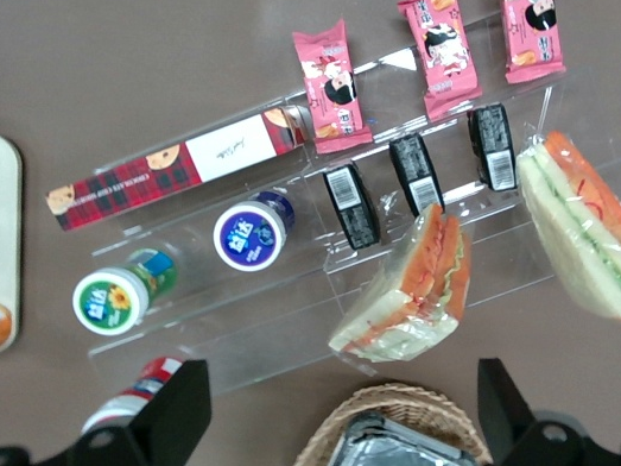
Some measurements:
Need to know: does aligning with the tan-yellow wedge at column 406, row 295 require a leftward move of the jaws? No.
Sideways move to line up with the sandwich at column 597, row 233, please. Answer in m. About 0.162 meters right, I think.
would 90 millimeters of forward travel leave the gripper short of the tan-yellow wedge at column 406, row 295 Yes.
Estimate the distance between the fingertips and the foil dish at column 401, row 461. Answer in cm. 41.7 centimeters, roughly.
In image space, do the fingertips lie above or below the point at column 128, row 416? The fingertips appear above the point at column 128, row 416 in the picture.
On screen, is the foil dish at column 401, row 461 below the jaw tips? Yes.
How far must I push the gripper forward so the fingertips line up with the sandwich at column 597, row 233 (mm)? Estimated 165 millimeters.
